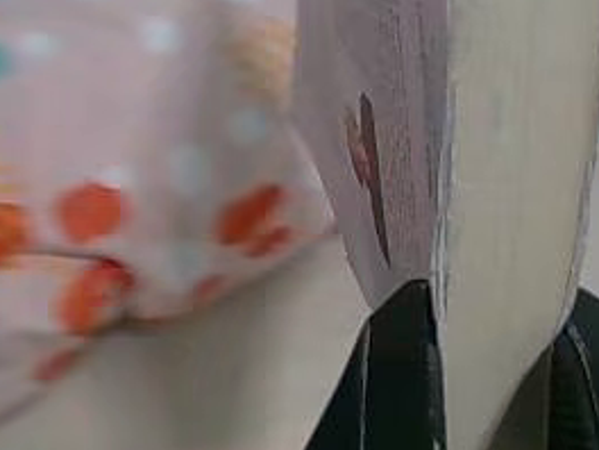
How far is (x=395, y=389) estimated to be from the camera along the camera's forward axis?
0.259 ft

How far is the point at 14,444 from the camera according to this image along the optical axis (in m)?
0.432

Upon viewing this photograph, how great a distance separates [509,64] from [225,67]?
0.372 metres

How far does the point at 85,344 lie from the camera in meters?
0.423

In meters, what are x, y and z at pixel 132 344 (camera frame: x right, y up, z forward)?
(-0.079, -0.057, 0.467)

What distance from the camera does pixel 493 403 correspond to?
8.8cm

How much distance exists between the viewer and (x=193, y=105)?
16.88 inches

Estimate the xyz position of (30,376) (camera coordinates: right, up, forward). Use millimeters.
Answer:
(-114, -64, 419)

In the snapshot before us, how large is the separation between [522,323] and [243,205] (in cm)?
35.4

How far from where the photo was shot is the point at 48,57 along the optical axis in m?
0.412

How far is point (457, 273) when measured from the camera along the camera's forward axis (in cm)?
8.3

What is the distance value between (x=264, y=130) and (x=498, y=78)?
36.6cm

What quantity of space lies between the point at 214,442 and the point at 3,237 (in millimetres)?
130

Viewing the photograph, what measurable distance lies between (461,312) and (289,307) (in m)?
0.408

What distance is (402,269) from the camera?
117 millimetres

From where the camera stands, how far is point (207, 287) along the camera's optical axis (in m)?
0.449

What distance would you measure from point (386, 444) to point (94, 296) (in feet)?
1.126

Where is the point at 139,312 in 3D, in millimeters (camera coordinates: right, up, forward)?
(-70, -39, 431)
